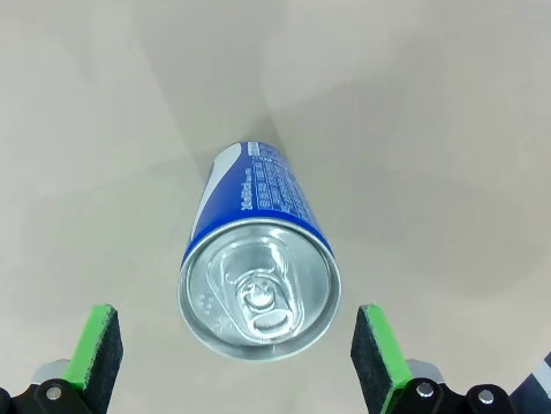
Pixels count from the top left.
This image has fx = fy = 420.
- Could you estimate how far the spot at pixel x=332, y=120 is from the camera?
A. 18 centimeters
B. 25 centimeters
C. 35 centimeters
- B. 25 centimeters
- whats closer to the camera the spot at pixel x=197, y=385 or the spot at pixel x=402, y=84
A. the spot at pixel x=402, y=84
B. the spot at pixel x=197, y=385
- A. the spot at pixel x=402, y=84
- From the camera's point of view, which is nearer: the spot at pixel x=423, y=254 or the spot at pixel x=113, y=136?
A. the spot at pixel x=113, y=136
B. the spot at pixel x=423, y=254
- A. the spot at pixel x=113, y=136
- I'd like to know the distance between the spot at pixel x=197, y=385 and the spot at pixel x=478, y=164.
A. 27 centimeters
B. 39 centimeters
- A. 27 centimeters
- In this image, is the spot at pixel x=514, y=254 over 20 centimeters away from the camera?
A. No
B. Yes
- B. Yes
